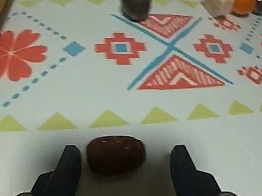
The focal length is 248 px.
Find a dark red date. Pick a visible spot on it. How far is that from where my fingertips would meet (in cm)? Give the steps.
Where the fingertips would meet: at (125, 152), depth: about 13.1 cm
Dark red date: at (115, 155), depth: about 11.7 cm
Forward = object depth - fingertip depth = 11.7 - 13.1 = -1.4 cm
Right of the fingertips: about -0.5 cm
Down from the fingertips: about -0.2 cm
Distance = sqrt(forward^2 + right^2 + down^2) = sqrt((-1.4)^2 + (-0.5)^2 + (-0.2)^2) = 1.5 cm
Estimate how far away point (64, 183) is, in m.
0.085
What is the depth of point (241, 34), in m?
0.214
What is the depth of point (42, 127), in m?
0.137
